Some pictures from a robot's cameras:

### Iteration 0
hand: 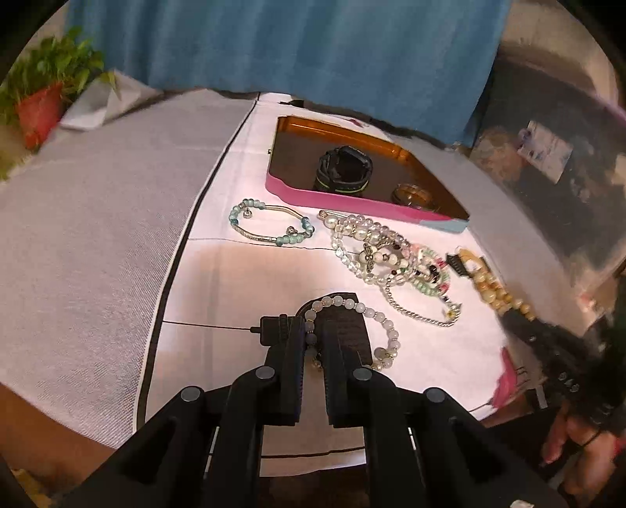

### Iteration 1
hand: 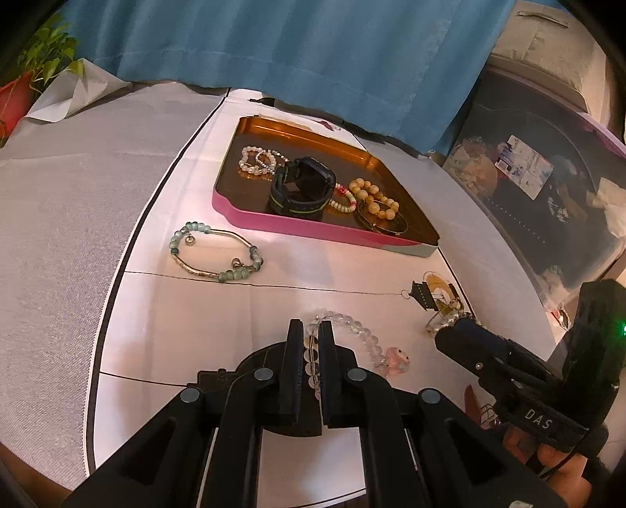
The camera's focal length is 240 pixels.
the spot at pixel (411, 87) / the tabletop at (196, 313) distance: 62.2 cm
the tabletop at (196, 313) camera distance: 12.4 cm
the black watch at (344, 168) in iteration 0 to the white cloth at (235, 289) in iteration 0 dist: 18.5 cm
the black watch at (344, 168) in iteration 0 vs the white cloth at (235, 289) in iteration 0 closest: The white cloth
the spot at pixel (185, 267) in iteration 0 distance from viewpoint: 14.0 cm
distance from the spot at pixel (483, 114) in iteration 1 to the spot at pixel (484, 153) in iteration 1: 13.3 cm
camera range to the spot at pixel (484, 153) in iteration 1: 49.8 cm
